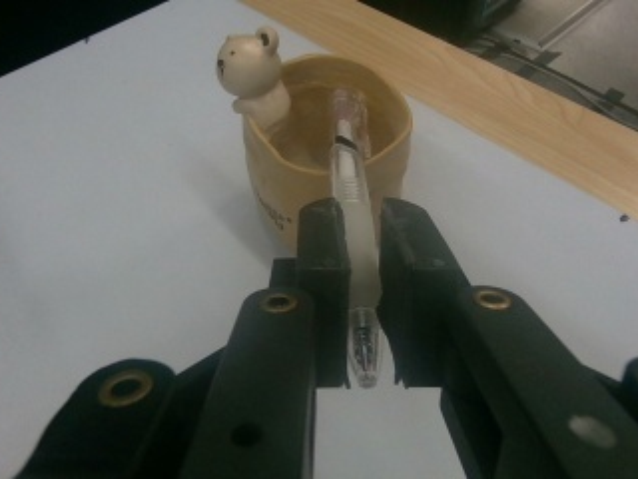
camera proximity the spot at x=593, y=320 vs the spot at x=435, y=316	The spot at x=435, y=316
estimated depth of the spot at x=563, y=346	6 cm
distance from camera to the spot at x=280, y=338	7 cm
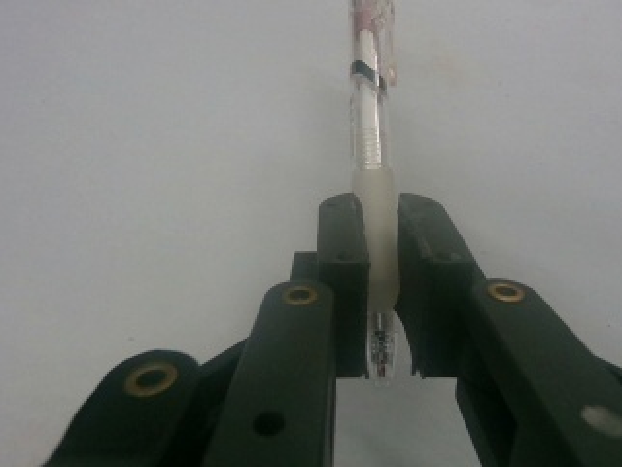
camera proximity the spot at x=193, y=318 vs the spot at x=481, y=59	The spot at x=193, y=318
estimated depth of the spot at x=449, y=401	12 cm
distance from camera to the spot at x=236, y=86	20 cm
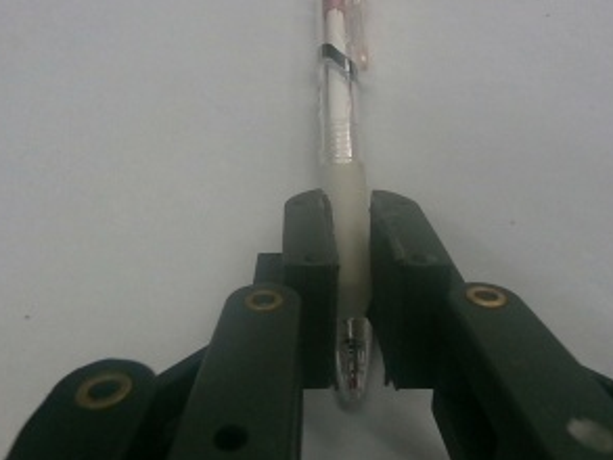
estimated depth of the spot at x=185, y=289	11 cm
distance from camera to the spot at x=151, y=346	10 cm
